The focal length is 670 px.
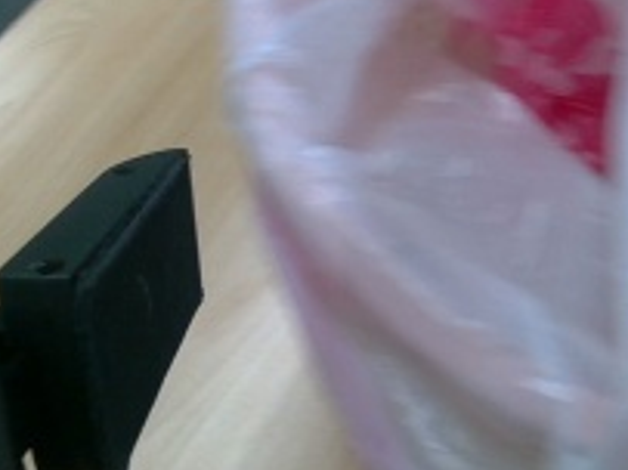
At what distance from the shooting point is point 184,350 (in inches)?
16.31

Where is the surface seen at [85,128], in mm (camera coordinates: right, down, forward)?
(-157, -75, 482)

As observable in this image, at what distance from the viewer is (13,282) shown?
0.075 meters

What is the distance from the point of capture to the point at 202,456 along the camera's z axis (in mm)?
390

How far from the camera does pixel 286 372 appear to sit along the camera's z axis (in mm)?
406

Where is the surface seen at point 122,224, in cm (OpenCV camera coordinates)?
(-2.4, -0.1, 8.7)

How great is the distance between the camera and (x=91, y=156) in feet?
1.549

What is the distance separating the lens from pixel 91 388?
0.079m

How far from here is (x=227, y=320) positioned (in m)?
0.420

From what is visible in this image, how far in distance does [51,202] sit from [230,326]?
149mm

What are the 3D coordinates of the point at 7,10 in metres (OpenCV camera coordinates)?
(-0.590, -0.437, 1.347)

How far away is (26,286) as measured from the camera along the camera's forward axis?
75 mm

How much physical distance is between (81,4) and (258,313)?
11.32 inches

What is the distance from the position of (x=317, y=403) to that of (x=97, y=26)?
32.7 centimetres

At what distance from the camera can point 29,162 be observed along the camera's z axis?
47.3 cm
